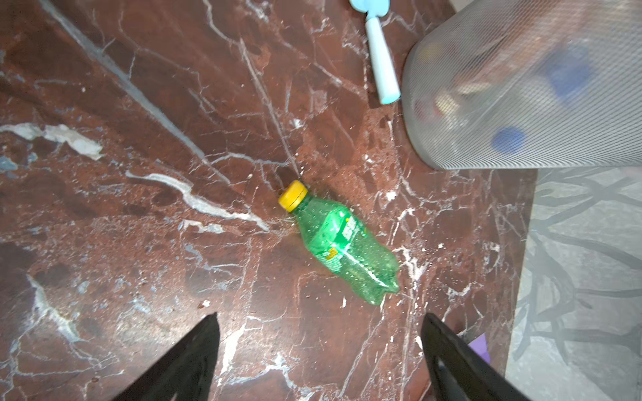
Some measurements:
### Sideways distance, fingertips to the yellow cap?
I'd say 0.9in to the left.

### How far does the camera sit from the yellow cap?
It's 8.8in away.

